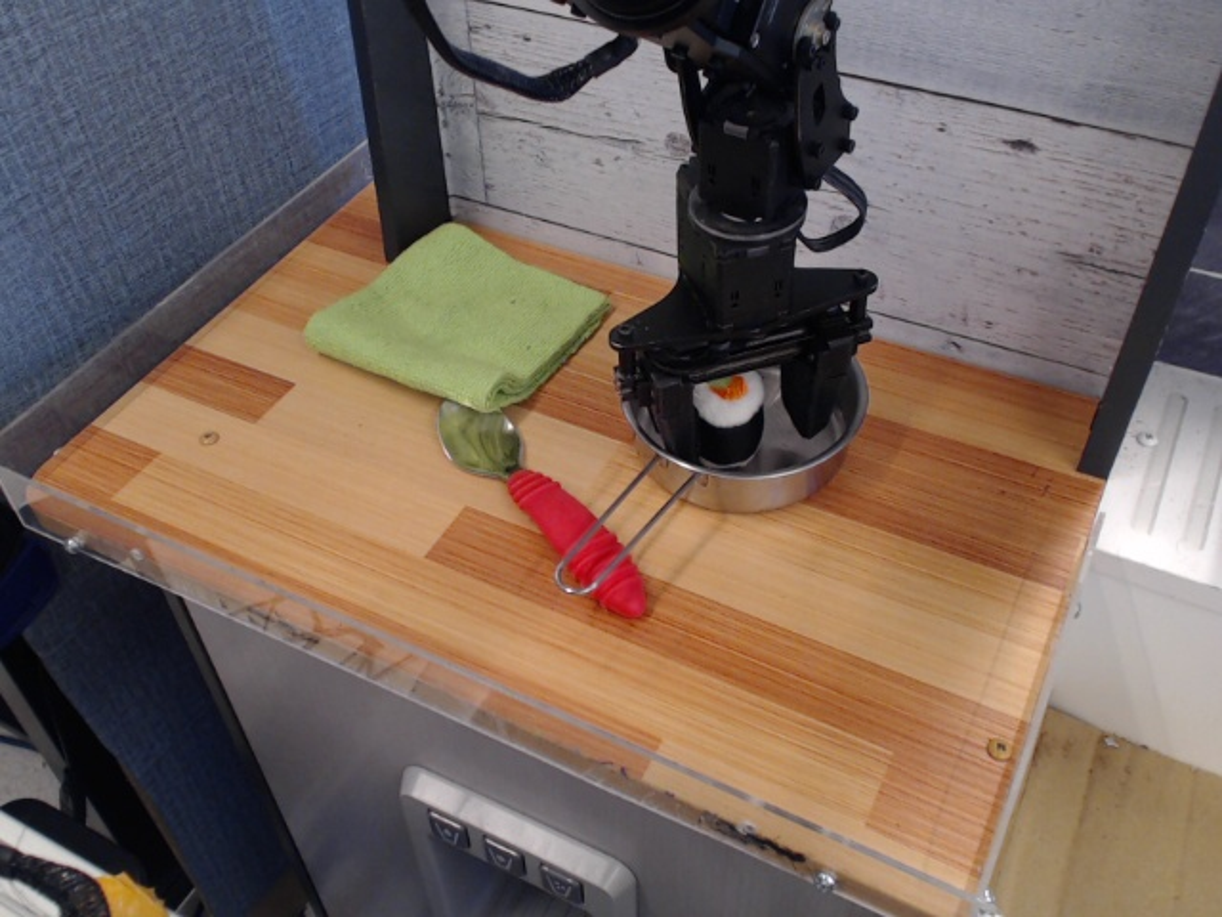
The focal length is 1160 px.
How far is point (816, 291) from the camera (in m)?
0.429
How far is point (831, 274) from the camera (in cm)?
43.5
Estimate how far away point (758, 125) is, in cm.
36.2
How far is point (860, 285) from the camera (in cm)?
43.0
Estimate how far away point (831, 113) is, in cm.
36.7
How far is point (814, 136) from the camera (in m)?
0.361
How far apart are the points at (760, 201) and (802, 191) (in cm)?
2.6
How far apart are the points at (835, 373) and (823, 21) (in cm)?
14.1
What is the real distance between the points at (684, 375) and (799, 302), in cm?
4.9
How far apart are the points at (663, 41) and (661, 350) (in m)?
0.129
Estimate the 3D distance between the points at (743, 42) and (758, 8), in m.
0.009
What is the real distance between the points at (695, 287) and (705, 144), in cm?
6.8
